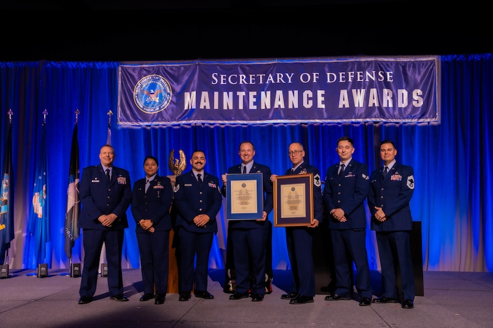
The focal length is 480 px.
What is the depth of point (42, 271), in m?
6.219
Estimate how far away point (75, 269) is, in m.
6.266
